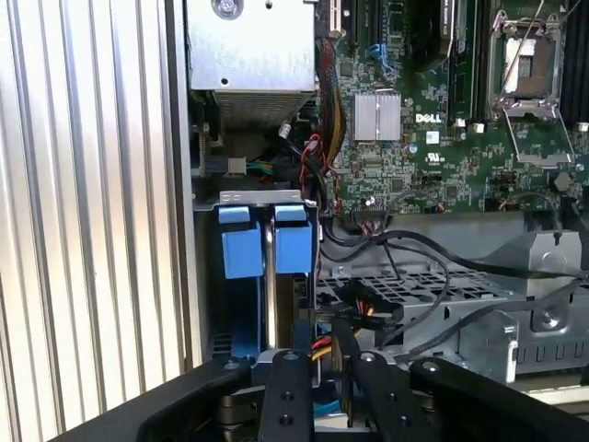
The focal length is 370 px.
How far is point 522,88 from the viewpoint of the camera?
360 mm

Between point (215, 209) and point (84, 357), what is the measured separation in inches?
10.36

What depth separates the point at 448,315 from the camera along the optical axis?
29.3 centimetres

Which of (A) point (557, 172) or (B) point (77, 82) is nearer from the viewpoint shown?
(B) point (77, 82)

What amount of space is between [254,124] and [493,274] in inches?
10.01

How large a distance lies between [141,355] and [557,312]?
387 mm

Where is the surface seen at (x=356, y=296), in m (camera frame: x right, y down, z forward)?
(0.036, 0.041, 0.213)

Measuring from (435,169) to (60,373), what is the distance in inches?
16.55

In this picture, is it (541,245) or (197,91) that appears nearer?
(197,91)

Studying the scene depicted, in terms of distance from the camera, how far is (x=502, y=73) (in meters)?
0.354

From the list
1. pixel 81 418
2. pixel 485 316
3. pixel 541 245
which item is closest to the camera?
pixel 485 316

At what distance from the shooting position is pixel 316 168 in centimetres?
26.6

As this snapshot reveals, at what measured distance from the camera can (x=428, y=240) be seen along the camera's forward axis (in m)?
0.373

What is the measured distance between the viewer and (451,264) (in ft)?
1.250

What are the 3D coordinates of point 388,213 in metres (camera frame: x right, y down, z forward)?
(0.090, -0.012, 0.350)

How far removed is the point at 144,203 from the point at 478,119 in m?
0.329

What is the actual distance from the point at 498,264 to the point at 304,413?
30.7 cm

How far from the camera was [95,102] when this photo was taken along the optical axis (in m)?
0.326

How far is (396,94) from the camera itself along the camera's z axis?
1.104ft

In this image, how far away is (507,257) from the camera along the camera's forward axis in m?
0.320

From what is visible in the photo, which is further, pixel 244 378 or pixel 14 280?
pixel 14 280

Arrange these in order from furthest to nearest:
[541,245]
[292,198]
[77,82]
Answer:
[77,82]
[541,245]
[292,198]

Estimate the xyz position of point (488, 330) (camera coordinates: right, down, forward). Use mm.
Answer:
(139, 76, 261)
